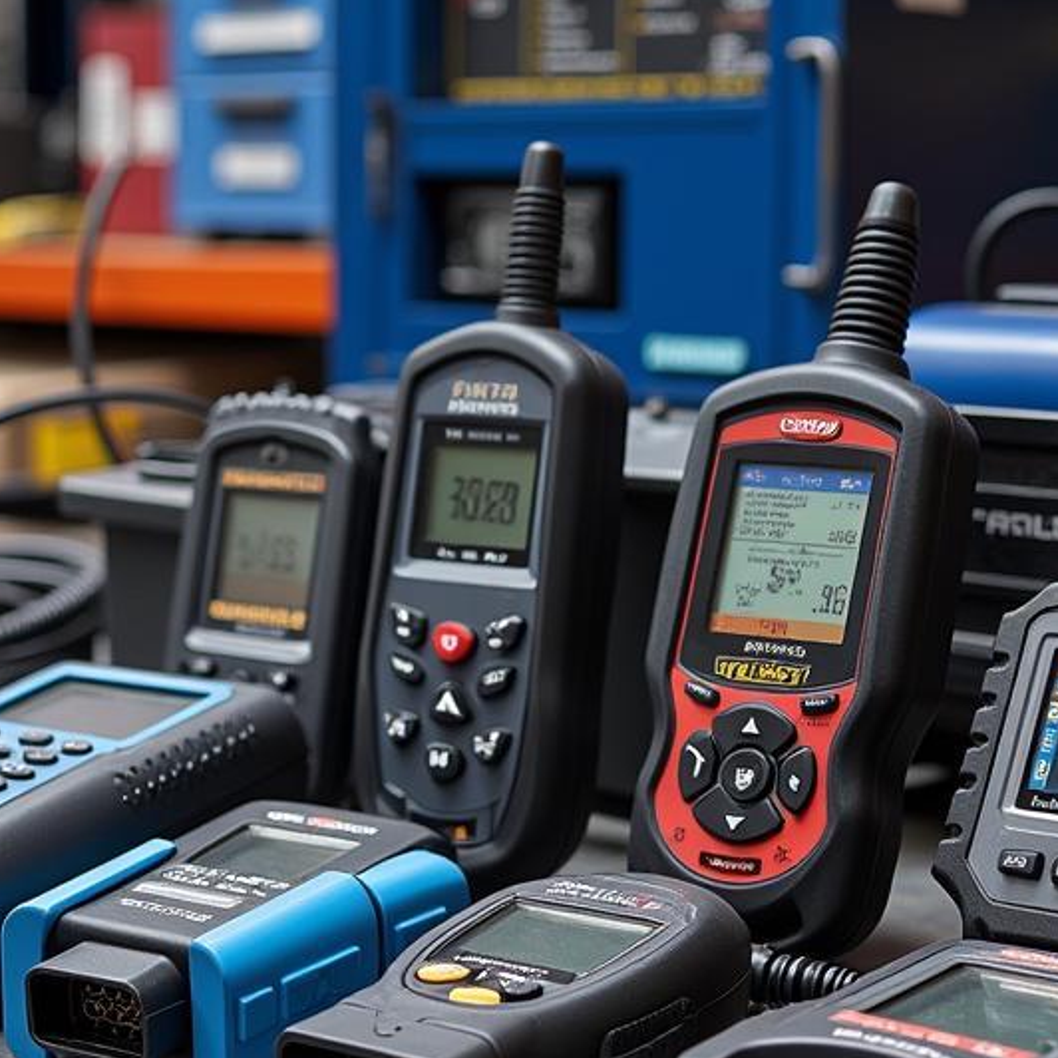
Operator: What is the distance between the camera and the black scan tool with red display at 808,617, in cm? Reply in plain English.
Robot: It's about 116.4 cm away.
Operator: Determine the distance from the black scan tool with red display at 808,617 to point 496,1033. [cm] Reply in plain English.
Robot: That's roughly 19.8 cm.
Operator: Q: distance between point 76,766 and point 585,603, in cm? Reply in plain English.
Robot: It's about 17.2 cm.
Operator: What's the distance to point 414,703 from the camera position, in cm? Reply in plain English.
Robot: Point 414,703 sits about 123.8 cm away.
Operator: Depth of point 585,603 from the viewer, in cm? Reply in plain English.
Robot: The depth is 122.3 cm.
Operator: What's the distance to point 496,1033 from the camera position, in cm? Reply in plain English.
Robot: 103.0 cm, roughly.
